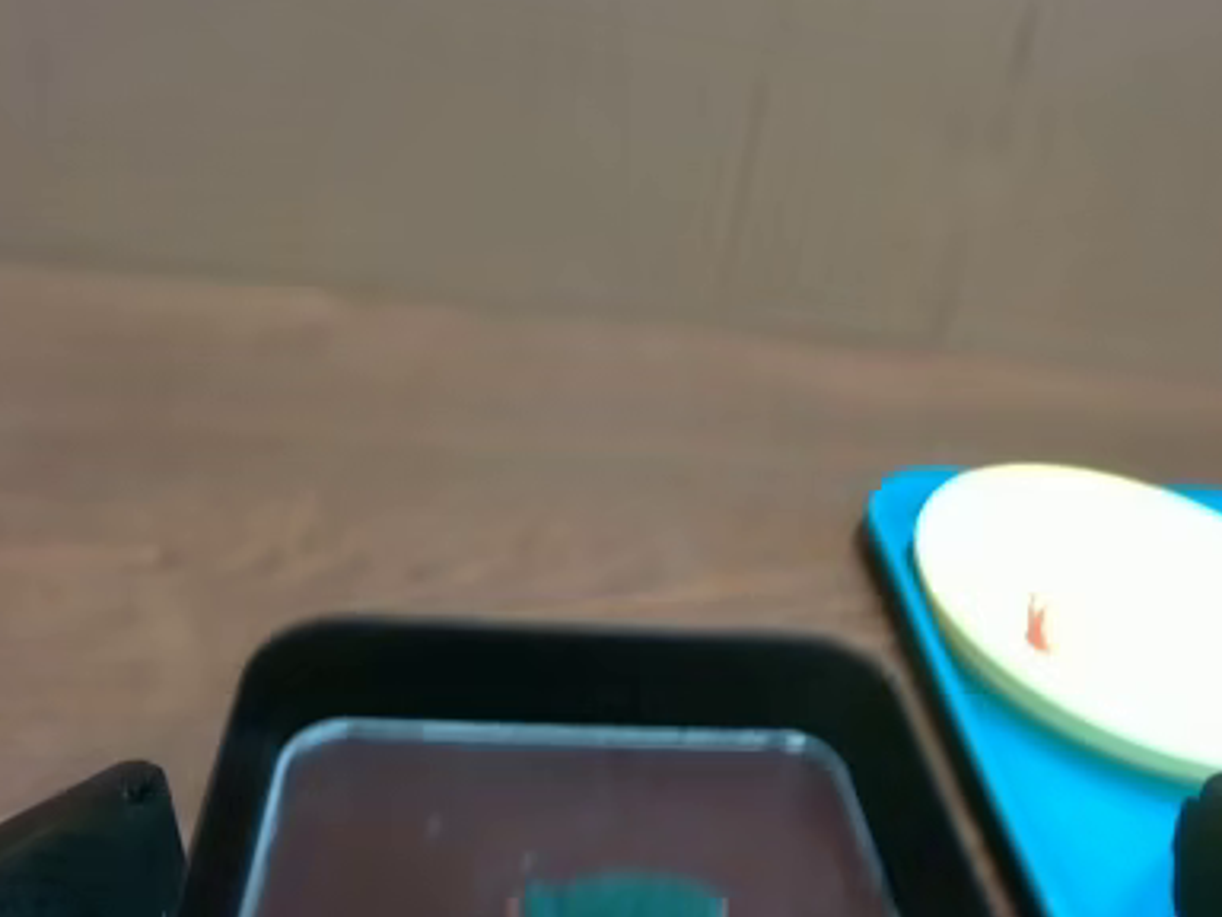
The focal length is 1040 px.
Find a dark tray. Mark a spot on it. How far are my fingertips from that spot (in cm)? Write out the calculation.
Where the fingertips would meet: at (672, 821), depth ≈ 9.5 cm
Dark tray: at (456, 756), depth ≈ 30.8 cm
Ahead = object depth - fingertip depth = 30.8 - 9.5 = 21.3 cm
Right of the fingertips ≈ -6.7 cm
Down from the fingertips ≈ 5.6 cm
Total distance = sqrt(ahead^2 + right^2 + down^2) = sqrt(21.3^2 + (-6.7)^2 + 5.6^2) = 23.0 cm
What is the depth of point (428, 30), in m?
0.521
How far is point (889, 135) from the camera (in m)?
0.586
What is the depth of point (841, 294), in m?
0.629
